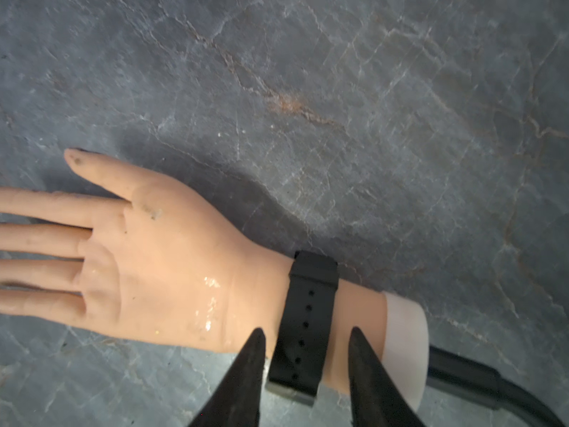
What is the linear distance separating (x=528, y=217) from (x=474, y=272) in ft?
0.14

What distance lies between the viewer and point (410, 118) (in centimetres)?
13.6

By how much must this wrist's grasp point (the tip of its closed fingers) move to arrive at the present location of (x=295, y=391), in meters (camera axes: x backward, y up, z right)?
(0.003, -0.015, -0.004)

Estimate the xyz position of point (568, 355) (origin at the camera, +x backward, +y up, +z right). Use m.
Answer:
(-0.131, -0.079, 0.170)

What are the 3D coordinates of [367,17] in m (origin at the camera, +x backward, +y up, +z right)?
(-0.137, 0.109, 0.050)

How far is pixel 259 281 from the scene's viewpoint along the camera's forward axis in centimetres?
11.0

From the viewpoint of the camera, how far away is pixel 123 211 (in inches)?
4.94

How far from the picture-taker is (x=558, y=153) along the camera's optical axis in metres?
0.13

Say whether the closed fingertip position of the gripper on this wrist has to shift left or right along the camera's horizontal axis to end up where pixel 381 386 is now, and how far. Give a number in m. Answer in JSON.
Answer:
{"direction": "right", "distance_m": 0.019}

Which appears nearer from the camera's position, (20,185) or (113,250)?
(113,250)

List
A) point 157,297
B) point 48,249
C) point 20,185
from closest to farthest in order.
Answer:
point 157,297, point 48,249, point 20,185

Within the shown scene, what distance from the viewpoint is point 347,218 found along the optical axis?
14.4cm

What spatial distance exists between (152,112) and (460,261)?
21.0cm

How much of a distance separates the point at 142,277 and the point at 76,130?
0.11 meters

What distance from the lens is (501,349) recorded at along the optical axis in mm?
136

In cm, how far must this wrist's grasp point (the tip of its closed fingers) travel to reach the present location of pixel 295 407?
8.9

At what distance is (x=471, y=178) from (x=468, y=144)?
0.74 inches

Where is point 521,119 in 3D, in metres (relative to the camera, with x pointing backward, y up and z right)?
(-0.128, 0.051, 0.139)

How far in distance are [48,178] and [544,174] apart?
1.017ft

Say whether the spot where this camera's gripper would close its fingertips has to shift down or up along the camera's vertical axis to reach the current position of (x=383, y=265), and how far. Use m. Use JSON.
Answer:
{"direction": "up", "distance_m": 0.019}

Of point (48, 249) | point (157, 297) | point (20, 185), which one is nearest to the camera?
point (157, 297)

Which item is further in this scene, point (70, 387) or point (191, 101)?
point (70, 387)

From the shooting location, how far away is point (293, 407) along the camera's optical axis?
0.15 m

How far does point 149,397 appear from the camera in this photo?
0.17m

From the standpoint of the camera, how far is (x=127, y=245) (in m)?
0.12

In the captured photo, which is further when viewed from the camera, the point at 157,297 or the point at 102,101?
the point at 102,101

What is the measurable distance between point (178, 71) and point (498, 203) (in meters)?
0.21
